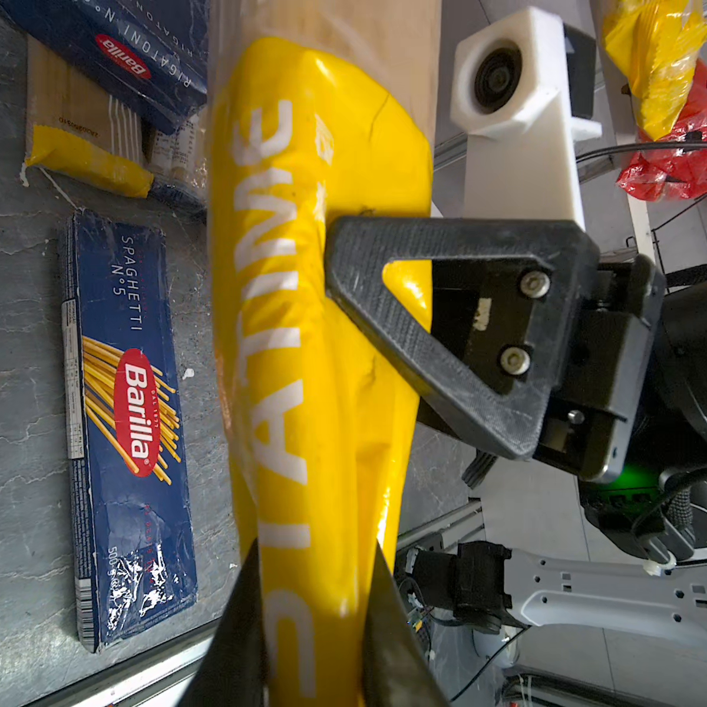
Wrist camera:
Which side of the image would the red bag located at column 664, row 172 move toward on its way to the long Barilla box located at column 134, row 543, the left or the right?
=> Left.
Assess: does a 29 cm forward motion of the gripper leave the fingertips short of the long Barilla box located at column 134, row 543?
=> No.
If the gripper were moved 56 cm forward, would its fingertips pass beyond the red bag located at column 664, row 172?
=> Yes.
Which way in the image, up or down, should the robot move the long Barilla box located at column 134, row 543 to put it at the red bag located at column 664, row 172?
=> Up.
